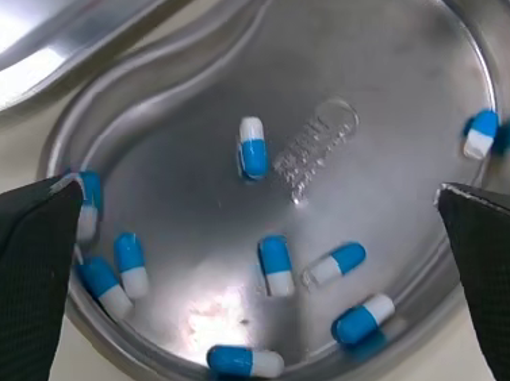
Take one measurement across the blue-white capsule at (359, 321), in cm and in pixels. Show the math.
Real size ≈ 2.1 cm
Endpoints: (335, 339), (390, 300)
Size in the image = sqrt((390 - 335)^2 + (339 - 300)^2) = 67 px
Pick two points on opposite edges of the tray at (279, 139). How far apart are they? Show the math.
Real size ≈ 11.1 cm
Endpoints: (191, 25), (429, 333)
Size in the image = sqrt((429 - 191)^2 + (333 - 25)^2) = 389 px
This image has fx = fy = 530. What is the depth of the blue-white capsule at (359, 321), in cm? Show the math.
Depth = focal length * real size / size in the image = 530 * 2.1 / 67 = 16.6 cm
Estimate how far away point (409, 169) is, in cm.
18.5
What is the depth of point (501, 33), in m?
0.190
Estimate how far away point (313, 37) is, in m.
0.191
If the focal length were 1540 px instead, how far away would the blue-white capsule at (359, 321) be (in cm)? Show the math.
Depth = focal length * real size / size in the image = 1540 * 2.1 / 67 = 48.3 cm
